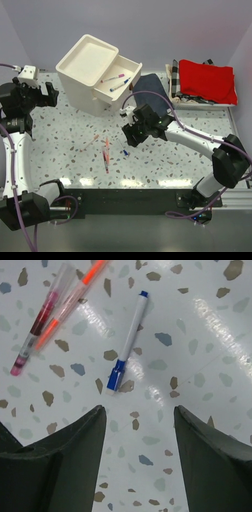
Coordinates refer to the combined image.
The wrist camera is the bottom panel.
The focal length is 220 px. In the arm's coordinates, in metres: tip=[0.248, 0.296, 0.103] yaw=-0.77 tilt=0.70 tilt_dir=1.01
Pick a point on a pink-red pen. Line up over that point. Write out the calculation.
Pink-red pen: at (38, 323)
Going straight down, the gripper lands at: (154, 384)
Error right in the image ≈ -0.126 m
Error up in the image ≈ 0.066 m
Image right, in the arm's axes = (cos(yaw), sin(yaw)) = (cos(-0.77), sin(-0.77)) = (0.718, -0.696)
Image up, in the arm's axes = (-sin(yaw), cos(yaw)) = (0.696, 0.718)
Move = error right * image right + error up * image up = -0.126 * (0.718, -0.696) + 0.066 * (0.696, 0.718) = (-0.045, 0.135) m
Goal = tip + move = (0.248, 0.296) + (-0.045, 0.135) = (0.203, 0.431) m
Distance to move = sqrt((-0.045)^2 + 0.135^2) = 0.142 m
Lined up before moving (within 0.02 m)? 0.142 >= 0.02, so no
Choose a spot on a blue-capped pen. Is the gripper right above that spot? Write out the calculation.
Blue-capped pen: at (129, 344)
Going straight down, the gripper lands at: (154, 384)
Error right in the image ≈ -0.025 m
Error up in the image ≈ 0.044 m
Image right, in the arm's axes = (cos(yaw), sin(yaw)) = (cos(-0.77), sin(-0.77)) = (0.718, -0.696)
Image up, in the arm's axes = (-sin(yaw), cos(yaw)) = (0.696, 0.718)
Move = error right * image right + error up * image up = -0.025 * (0.718, -0.696) + 0.044 * (0.696, 0.718) = (0.013, 0.049) m
Goal = tip + move = (0.248, 0.296) + (0.013, 0.049) = (0.261, 0.345) m
Distance to move = sqrt(0.013^2 + 0.049^2) = 0.051 m
Lined up (within 0.02 m)? 0.051 >= 0.02, so no
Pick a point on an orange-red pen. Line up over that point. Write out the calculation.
Orange-red pen: at (79, 290)
Going straight down, the gripper lands at: (154, 384)
Error right in the image ≈ -0.077 m
Error up in the image ≈ 0.098 m
Image right, in the arm's axes = (cos(yaw), sin(yaw)) = (cos(-0.77), sin(-0.77)) = (0.718, -0.696)
Image up, in the arm's axes = (-sin(yaw), cos(yaw)) = (0.696, 0.718)
Move = error right * image right + error up * image up = -0.077 * (0.718, -0.696) + 0.098 * (0.696, 0.718) = (0.013, 0.124) m
Goal = tip + move = (0.248, 0.296) + (0.013, 0.124) = (0.261, 0.420) m
Distance to move = sqrt(0.013^2 + 0.124^2) = 0.125 m
Lined up before moving (within 0.02 m)? 0.125 >= 0.02, so no
